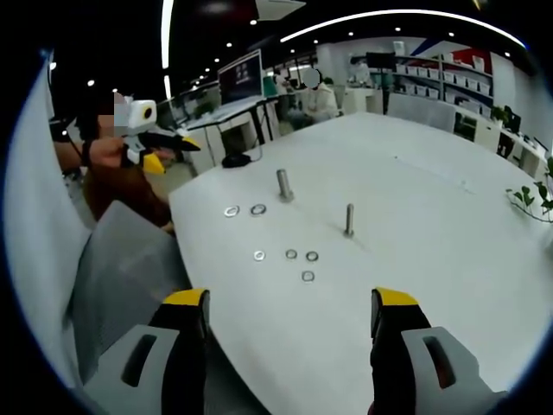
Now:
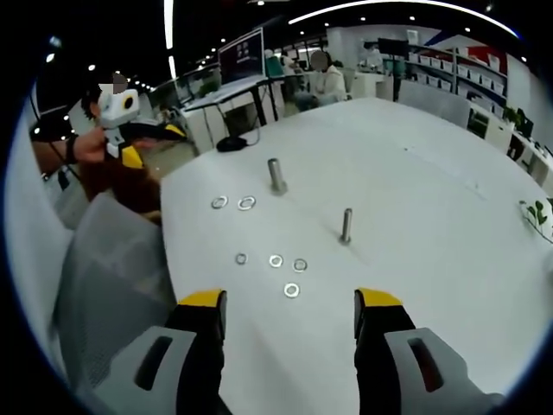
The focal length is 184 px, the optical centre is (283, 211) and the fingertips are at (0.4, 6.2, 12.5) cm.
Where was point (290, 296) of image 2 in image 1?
[306, 283]
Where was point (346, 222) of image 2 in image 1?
[348, 217]
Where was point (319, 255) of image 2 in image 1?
[327, 247]
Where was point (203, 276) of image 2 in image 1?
[223, 274]
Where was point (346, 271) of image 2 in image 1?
[353, 259]
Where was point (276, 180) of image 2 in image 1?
[284, 189]
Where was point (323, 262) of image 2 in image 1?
[332, 253]
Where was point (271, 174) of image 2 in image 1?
[280, 183]
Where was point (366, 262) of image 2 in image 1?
[368, 250]
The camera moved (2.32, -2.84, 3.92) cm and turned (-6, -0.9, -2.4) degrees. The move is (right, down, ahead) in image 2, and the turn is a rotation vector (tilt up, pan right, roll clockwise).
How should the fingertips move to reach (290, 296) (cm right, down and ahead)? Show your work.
Same point in image 1: (306, 283)
Lens distortion: too large to triangulate
Depth ≈ 20.3 cm
Right of the camera ≈ 0.8 cm
Down from the camera ≈ 10.3 cm
Offset = (right, down, depth) - fingertips = (0.8, 10.3, 20.3) - (0.4, 6.2, 12.5) = (0.4, 4.1, 7.8) cm
Between the fingers? no
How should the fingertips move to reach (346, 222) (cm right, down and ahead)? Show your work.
Same point in image 1: (348, 217)
Lens distortion: small
Without the rotation = (348, 217) rotated by (6, 0.9, 2.4) degrees = (351, 200)
Parallax in y = 200 - 222 = -22 px
Pixels from centre = 200 - 211 = -11 px
Depth = (focal length × move down - pixels from centre × move ahead) / parallax = (184 × (-2.84) - (-11) × 3.92) / (-22) = (-522.56 - (-43.12)) / (-22) = -479.44 / (-22) = 21.8 cm
Right of the camera ≈ 7.7 cm
Down from the camera ≈ 1.4 cm
Offset = (right, down, depth) - fingertips = (7.7, 1.4, 21.8) - (0.4, 6.2, 12.5) = (7.3, -4.8, 9.3) cm
Between the fingers? no
